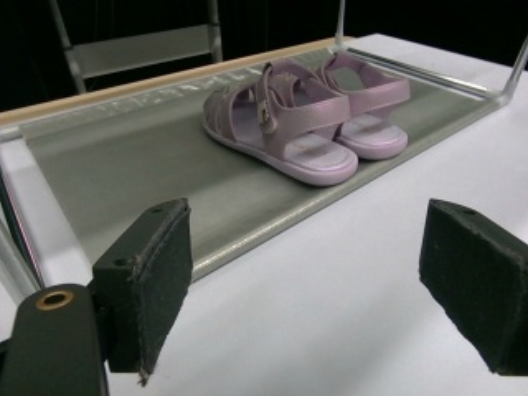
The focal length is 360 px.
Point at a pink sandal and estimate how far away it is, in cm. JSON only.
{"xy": [279, 131], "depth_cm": 25.8}
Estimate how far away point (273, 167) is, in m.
0.29
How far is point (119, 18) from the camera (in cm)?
178.1
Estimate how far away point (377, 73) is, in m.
0.30
